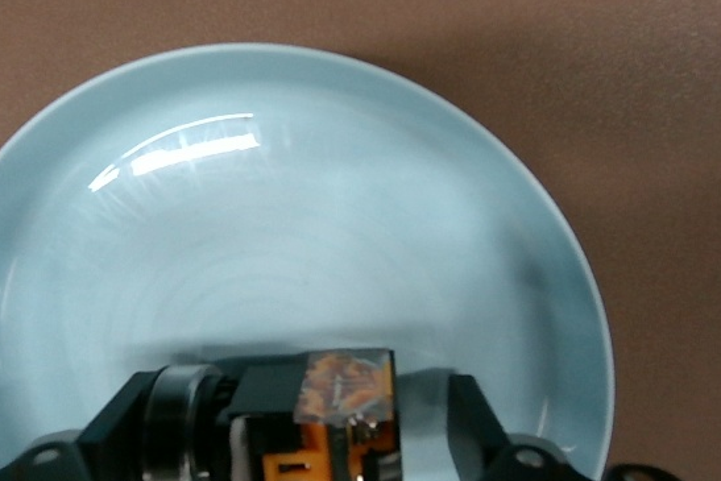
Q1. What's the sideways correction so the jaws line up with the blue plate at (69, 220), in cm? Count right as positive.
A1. -6.6

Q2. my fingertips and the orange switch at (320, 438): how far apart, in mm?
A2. 47

